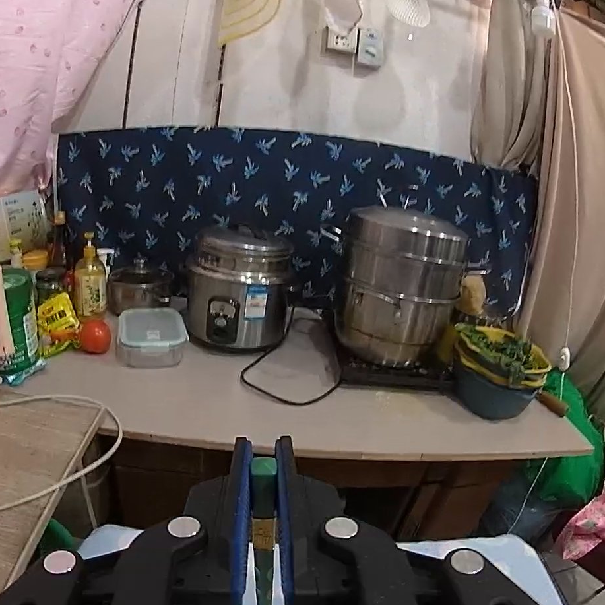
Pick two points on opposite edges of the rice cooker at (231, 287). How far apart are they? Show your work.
Real span ~ 23.9 cm
Endpoints: (189, 287), (292, 287)
Span in pixels = 292 - 189 = 103 px
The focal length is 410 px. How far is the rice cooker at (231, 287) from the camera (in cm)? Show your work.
Distance = focal length * real span / span in pixels = 410 * 23.9 / 103 = 95.1 cm
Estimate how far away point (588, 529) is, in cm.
75.2
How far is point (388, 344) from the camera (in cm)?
84.5
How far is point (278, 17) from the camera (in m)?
0.93
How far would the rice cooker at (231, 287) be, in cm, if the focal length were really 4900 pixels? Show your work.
Distance = focal length * real span / span in pixels = 4900 * 23.9 / 103 = 1137.0 cm
